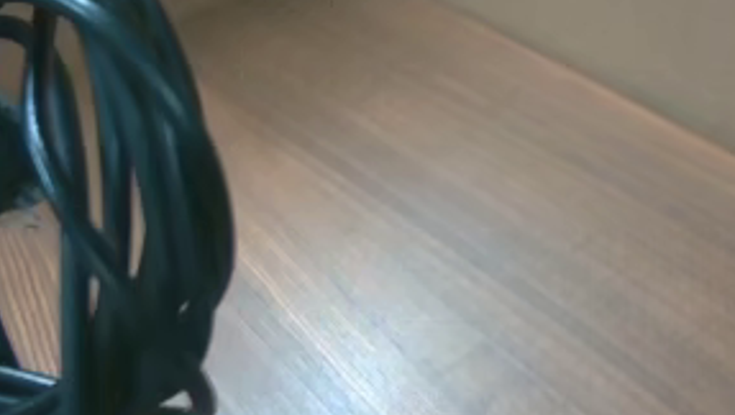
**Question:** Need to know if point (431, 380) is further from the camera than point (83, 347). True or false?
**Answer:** true

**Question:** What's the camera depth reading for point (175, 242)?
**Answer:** Close to 12.7 centimetres.

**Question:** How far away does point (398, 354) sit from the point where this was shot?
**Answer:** I'd say 59.8 centimetres.

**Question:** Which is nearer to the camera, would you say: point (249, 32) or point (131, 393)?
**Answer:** Point (131, 393) is closer to the camera.

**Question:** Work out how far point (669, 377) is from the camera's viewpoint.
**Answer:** Depth: 54.5 centimetres.

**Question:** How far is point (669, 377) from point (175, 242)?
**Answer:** My estimate is 48.9 centimetres.

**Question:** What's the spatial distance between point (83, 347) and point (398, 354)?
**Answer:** The distance is about 48.2 centimetres.

